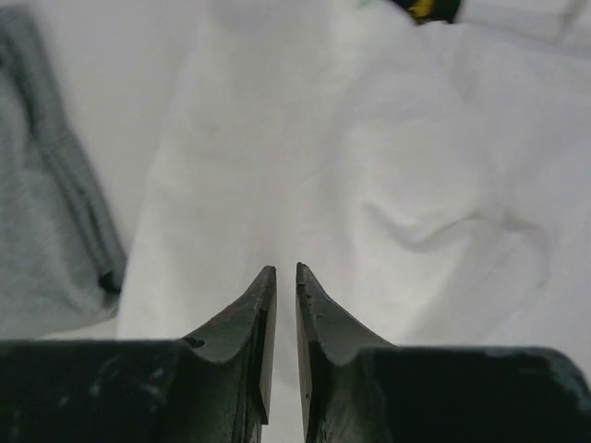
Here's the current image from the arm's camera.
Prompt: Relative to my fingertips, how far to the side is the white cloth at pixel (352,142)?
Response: For the white cloth at pixel (352,142): 3.8 centimetres right.

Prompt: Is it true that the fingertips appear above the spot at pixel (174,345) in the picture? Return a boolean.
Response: True.

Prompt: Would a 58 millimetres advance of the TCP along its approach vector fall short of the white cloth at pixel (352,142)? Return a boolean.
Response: True

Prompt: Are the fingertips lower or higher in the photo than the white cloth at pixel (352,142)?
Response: In the photo, the fingertips appear lower than the white cloth at pixel (352,142).

